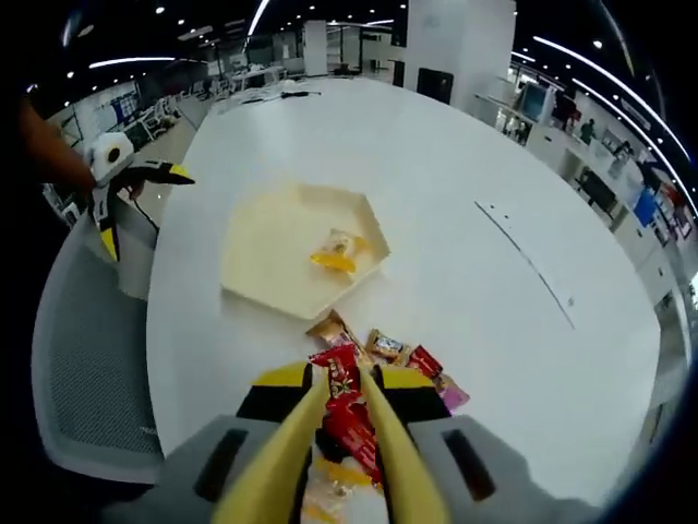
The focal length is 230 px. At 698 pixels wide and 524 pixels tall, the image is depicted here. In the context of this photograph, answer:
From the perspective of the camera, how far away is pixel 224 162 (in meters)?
0.476

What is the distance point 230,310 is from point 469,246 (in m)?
0.337

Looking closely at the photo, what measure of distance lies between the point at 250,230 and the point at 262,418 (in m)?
0.287

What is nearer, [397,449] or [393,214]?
[397,449]

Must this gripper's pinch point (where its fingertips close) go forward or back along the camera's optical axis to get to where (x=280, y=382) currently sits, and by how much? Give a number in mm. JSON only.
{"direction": "back", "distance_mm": 42}

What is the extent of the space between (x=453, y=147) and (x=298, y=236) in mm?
502

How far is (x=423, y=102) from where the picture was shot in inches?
34.37

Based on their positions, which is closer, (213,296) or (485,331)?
(485,331)

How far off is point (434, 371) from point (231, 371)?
0.209 metres

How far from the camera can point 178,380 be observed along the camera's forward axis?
0.188 metres

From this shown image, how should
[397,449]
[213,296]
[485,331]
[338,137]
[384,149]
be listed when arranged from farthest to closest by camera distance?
[338,137] > [384,149] > [213,296] > [485,331] > [397,449]

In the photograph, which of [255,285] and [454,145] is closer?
[255,285]

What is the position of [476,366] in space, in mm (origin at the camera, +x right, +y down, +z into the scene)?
(143, 112, 205)

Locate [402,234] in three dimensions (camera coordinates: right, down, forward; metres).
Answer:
(0.082, -0.043, 0.318)

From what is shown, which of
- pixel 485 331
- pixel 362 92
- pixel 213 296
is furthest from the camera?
pixel 362 92

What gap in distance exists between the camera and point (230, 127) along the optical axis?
662mm

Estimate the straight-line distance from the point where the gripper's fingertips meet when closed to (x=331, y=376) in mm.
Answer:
23

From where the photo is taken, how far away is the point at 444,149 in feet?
1.674

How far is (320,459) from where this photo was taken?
0.503 ft

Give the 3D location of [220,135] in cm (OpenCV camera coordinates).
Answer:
(-42.6, -43.9, 61.3)

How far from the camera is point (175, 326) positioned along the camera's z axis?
8.97 inches

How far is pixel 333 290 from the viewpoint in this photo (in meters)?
0.256

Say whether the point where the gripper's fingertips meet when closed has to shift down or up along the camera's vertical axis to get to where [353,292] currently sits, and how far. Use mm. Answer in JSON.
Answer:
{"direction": "up", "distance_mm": 24}

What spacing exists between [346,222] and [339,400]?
0.253 meters

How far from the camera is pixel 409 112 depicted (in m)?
0.709

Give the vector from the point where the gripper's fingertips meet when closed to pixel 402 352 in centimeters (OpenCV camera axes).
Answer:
(4.7, 3.4, 8.9)

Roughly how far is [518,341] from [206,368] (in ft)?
1.217
